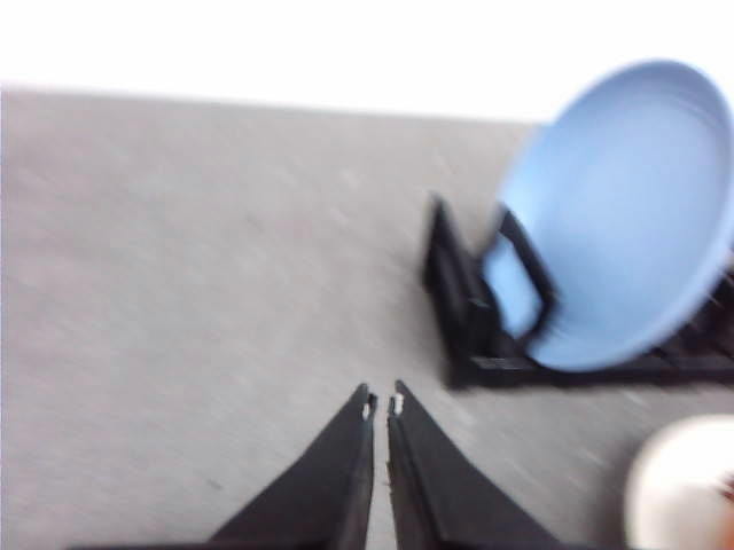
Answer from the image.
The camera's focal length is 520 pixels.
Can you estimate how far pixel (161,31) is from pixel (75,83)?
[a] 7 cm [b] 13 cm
b
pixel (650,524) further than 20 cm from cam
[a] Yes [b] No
a
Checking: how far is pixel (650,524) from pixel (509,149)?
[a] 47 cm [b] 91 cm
a
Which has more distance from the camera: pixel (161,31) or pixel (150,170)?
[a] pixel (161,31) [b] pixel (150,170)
a
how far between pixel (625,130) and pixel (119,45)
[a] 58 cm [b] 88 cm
a
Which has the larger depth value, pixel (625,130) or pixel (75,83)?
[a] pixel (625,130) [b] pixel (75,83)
b
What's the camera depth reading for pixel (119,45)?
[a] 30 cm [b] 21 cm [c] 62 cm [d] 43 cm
c
